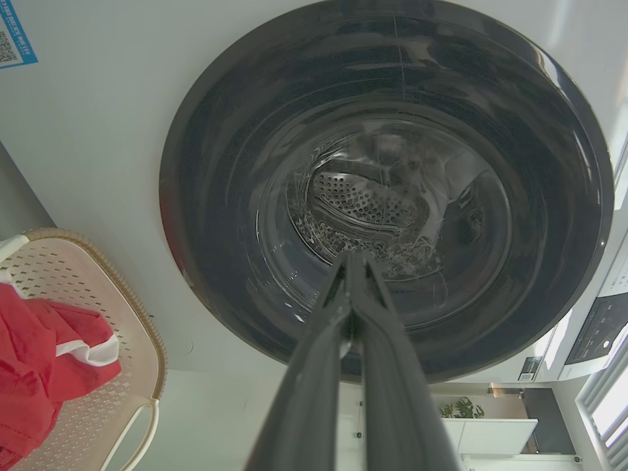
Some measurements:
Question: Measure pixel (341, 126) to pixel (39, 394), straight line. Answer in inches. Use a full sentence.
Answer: The 3D distance between pixel (341, 126) and pixel (39, 394) comes to 18.3 in.

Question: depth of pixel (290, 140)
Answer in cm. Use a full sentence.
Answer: The z-distance from the camera to pixel (290, 140) is 35.6 cm.

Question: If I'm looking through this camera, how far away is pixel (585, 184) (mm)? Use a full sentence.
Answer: In camera coordinates, pixel (585, 184) has a depth of 270 mm.

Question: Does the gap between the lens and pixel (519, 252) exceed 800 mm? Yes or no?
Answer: no

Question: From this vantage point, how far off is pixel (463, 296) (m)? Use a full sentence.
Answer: Pixel (463, 296) appears at a camera distance of 0.403 m.

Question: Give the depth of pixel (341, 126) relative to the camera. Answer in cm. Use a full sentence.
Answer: From where the picture was taken, pixel (341, 126) is about 34.1 cm away.

